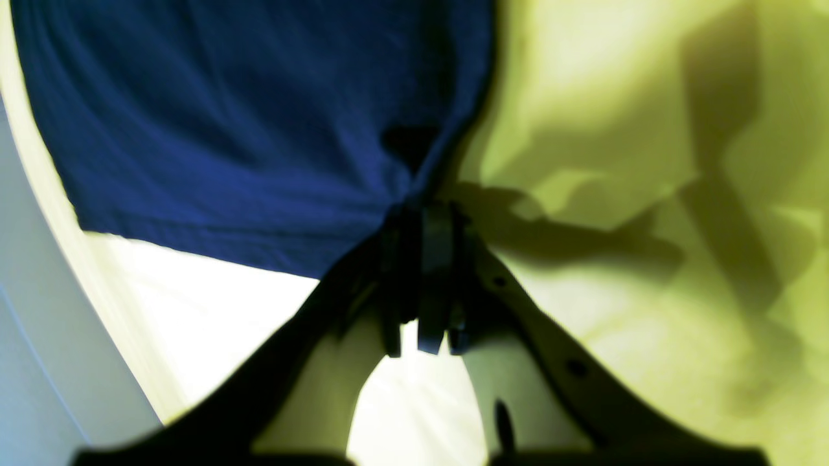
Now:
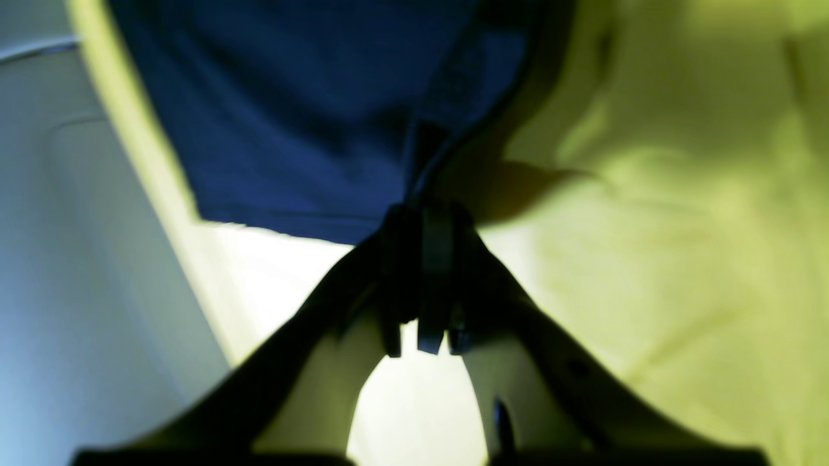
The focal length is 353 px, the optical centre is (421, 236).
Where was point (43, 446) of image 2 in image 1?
out of view
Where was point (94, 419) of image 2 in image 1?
out of view
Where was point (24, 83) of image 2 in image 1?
out of view
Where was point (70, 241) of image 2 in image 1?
out of view
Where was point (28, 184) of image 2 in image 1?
out of view
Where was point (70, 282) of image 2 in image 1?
out of view
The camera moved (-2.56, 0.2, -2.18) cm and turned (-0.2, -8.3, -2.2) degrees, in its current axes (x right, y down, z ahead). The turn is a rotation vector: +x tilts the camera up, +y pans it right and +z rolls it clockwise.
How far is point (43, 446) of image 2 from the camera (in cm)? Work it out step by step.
In image 1: out of view, so can't triangulate
Depth by eye ≈ 52.2 cm
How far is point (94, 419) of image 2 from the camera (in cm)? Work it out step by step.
In image 1: out of view, so can't triangulate
Depth by eye ≈ 55.5 cm
